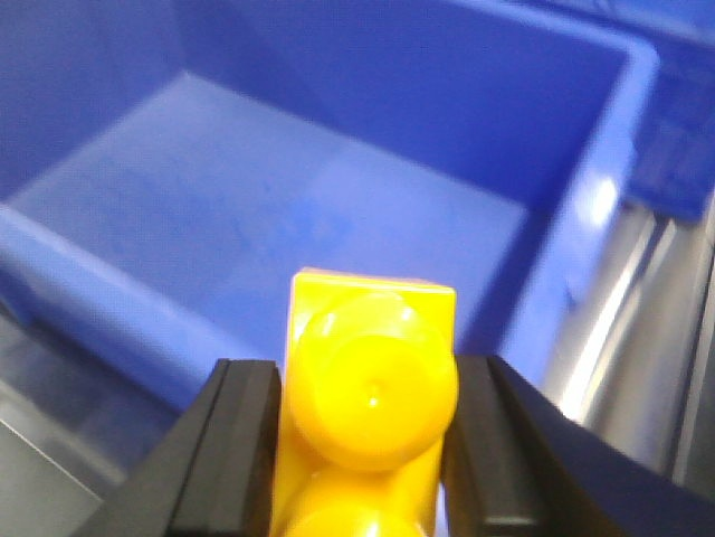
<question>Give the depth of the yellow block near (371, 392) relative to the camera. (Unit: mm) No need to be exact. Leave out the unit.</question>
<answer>100</answer>
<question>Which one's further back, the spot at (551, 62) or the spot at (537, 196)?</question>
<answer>spot at (537, 196)</answer>
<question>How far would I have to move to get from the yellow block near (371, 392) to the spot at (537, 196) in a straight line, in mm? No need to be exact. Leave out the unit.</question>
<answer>427</answer>
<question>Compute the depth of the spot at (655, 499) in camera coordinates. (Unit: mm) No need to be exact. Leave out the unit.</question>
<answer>72</answer>
